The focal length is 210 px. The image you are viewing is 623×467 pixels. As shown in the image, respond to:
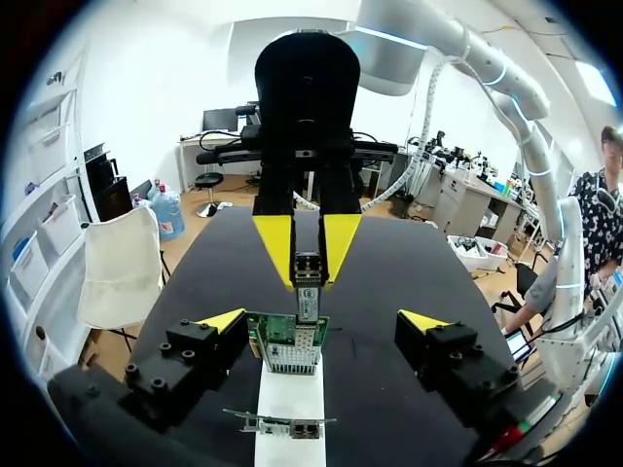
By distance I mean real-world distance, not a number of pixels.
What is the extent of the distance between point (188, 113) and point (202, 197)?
1.226 m

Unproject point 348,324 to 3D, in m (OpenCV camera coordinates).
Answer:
(0.043, 0.138, 0.304)

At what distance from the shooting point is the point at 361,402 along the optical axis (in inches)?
7.85

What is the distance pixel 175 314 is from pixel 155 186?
1910mm

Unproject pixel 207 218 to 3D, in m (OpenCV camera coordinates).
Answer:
(-1.174, -0.204, 1.889)

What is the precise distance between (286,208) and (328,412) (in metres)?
0.247

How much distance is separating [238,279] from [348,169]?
0.308 metres

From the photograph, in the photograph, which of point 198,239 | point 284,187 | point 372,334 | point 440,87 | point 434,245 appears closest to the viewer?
point 284,187

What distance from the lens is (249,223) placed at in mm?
509

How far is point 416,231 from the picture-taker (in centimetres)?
56.7

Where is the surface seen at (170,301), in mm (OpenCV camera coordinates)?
(-268, 112, 281)

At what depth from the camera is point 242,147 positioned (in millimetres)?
132

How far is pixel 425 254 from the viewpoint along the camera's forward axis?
479mm

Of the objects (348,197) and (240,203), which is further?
(240,203)

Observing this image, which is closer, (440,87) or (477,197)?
(477,197)

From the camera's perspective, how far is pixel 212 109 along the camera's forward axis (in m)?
2.258

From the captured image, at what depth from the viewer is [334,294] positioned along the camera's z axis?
1.161 ft

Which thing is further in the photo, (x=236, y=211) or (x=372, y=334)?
(x=236, y=211)

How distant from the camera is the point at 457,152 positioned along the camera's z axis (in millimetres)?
1582

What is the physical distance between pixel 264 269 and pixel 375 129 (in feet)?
9.033

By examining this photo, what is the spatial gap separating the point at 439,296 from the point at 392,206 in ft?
6.949

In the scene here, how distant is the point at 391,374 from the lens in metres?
0.234

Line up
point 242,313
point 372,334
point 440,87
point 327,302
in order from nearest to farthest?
point 242,313 < point 372,334 < point 327,302 < point 440,87
